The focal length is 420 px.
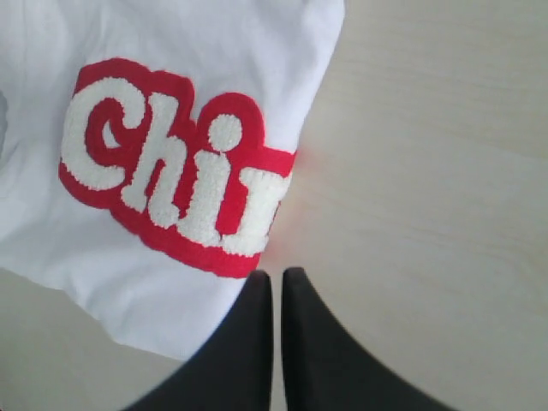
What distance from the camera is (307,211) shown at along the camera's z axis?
0.720ft

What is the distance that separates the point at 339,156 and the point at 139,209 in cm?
12.3

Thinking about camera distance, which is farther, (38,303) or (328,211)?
(38,303)

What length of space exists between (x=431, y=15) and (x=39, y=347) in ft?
1.268

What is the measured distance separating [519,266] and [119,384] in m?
0.273

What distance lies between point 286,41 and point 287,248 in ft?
0.351

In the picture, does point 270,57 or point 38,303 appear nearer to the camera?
point 270,57

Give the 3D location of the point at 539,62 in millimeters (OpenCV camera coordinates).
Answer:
(103, -48, 164)

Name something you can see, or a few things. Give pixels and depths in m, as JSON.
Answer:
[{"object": "white T-shirt", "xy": [171, 51], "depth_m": 0.249}]

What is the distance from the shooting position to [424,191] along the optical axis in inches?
7.40

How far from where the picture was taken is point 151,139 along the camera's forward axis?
9.85 inches

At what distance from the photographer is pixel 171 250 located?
0.774ft

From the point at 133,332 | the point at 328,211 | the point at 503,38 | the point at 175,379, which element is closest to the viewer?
the point at 175,379

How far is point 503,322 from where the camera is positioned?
0.566 ft

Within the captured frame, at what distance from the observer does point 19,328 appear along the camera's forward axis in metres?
0.384

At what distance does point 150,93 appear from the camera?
0.253 meters

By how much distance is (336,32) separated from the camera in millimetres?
202

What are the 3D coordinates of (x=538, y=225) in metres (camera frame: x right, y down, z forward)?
(0.103, 0.015, 0.166)
